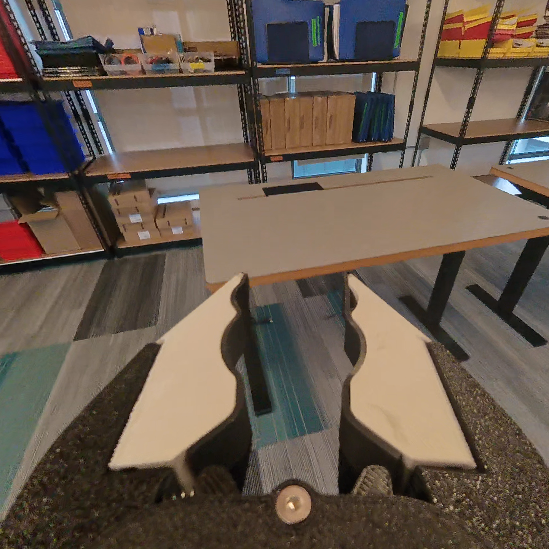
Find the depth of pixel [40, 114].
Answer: 2.112 m
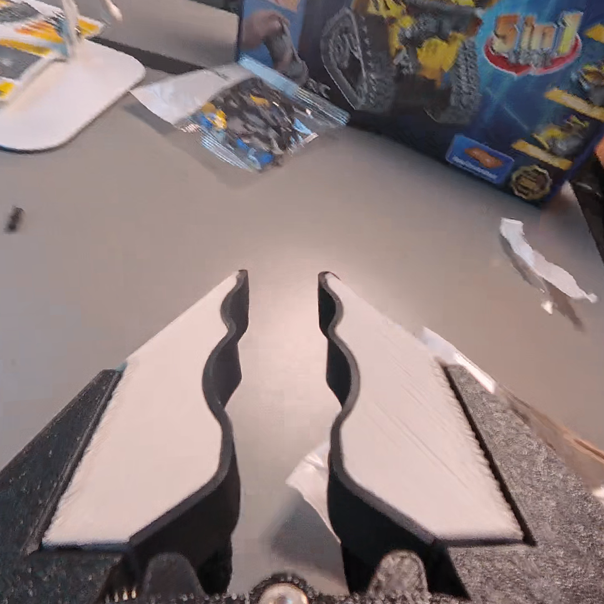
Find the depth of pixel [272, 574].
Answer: 0.173 m
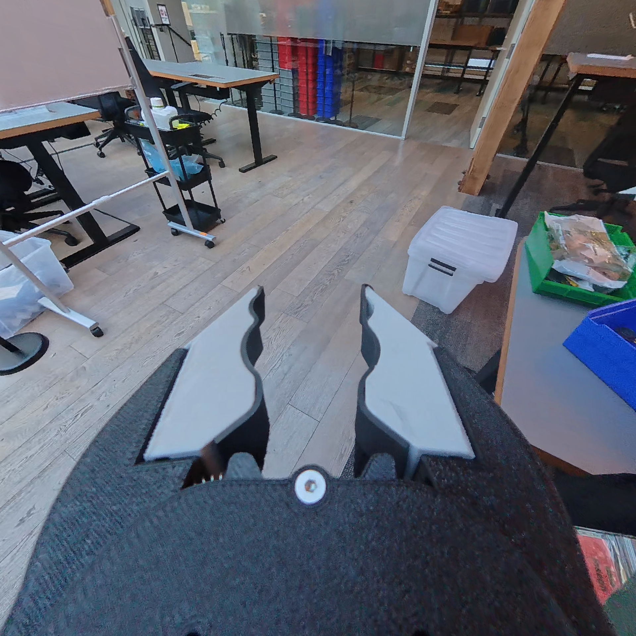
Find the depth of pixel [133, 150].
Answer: 3.256 m
